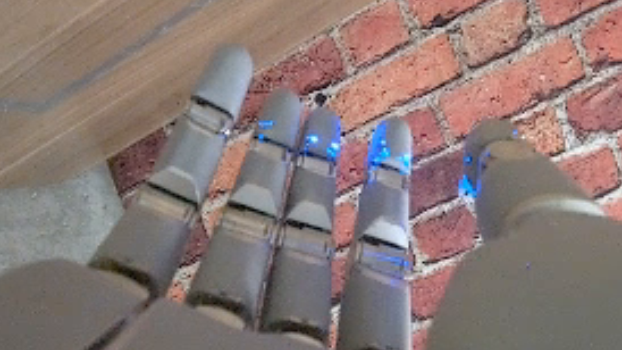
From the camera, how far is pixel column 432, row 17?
That's 0.678 meters.

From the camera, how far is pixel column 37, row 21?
That's 0.410 meters.

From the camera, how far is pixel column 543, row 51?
That's 0.639 meters.

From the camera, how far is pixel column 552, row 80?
That's 0.637 meters.

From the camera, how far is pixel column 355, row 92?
That's 0.716 meters.

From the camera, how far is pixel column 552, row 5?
That's 0.633 meters.

